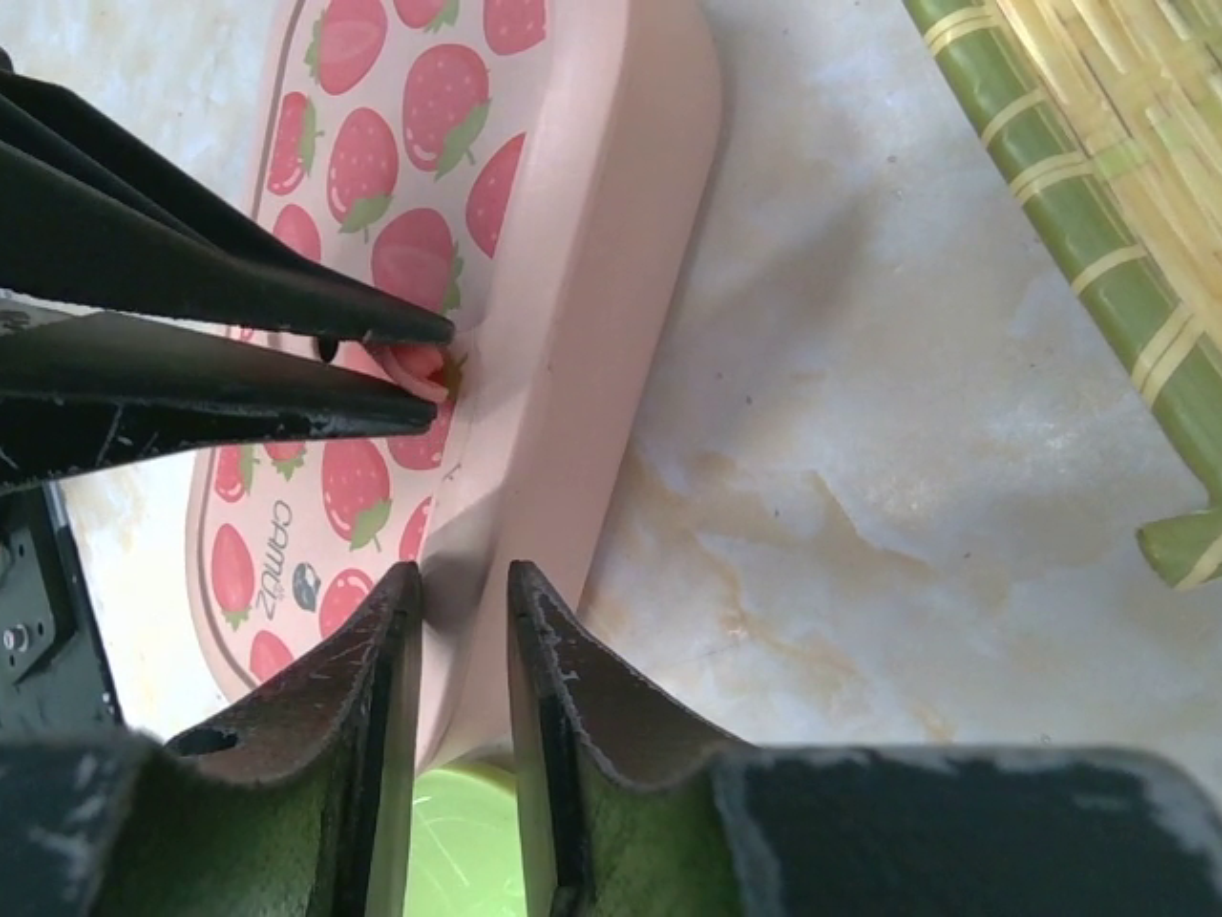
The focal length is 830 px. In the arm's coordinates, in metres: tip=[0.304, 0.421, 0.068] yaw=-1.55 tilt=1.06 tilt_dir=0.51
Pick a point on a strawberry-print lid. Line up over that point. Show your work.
Strawberry-print lid: pixel (413, 75)
Where the gripper would land: (576, 563)
Offset right in the image ≈ -0.009 m
Offset up in the image ≈ 0.092 m
Image right, in the arm's axes = (cos(yaw), sin(yaw)) = (cos(-1.55), sin(-1.55)) = (0.021, -1.000)
Image up, in the arm's axes = (-sin(yaw), cos(yaw)) = (1.000, 0.021)
Move = offset right · image right + offset up · image up = -0.009 · (0.021, -1.000) + 0.092 · (1.000, 0.021) = (0.092, 0.011) m
New position = tip + move = (0.304, 0.421) + (0.092, 0.011) = (0.396, 0.432) m
Length of the move = √(0.092² + 0.011²) = 0.093 m
Lined up before moving (within 0.02 m)? 0.093 ≥ 0.02, so no
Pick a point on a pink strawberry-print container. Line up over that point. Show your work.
Pink strawberry-print container: pixel (491, 132)
Where the gripper would land: (576, 563)
Offset right in the image ≈ 0.011 m (measured in the arm's xy plane; from this camera angle, the point appears left of the landing spot)
Offset up in the image ≈ 0.076 m
Image right, in the arm's axes = (cos(yaw), sin(yaw)) = (cos(-1.55), sin(-1.55)) = (0.021, -1.000)
Image up, in the arm's axes = (-sin(yaw), cos(yaw)) = (1.000, 0.021)
Move = offset right · image right + offset up · image up = 0.011 · (0.021, -1.000) + 0.076 · (1.000, 0.021) = (0.076, -0.009) m
New position = tip + move = (0.304, 0.421) + (0.076, -0.009) = (0.380, 0.412) m
Length of the move = √(0.076² + (-0.009)²) = 0.077 m
Lined up before moving (within 0.02 m)? 0.077 ≥ 0.02, so no
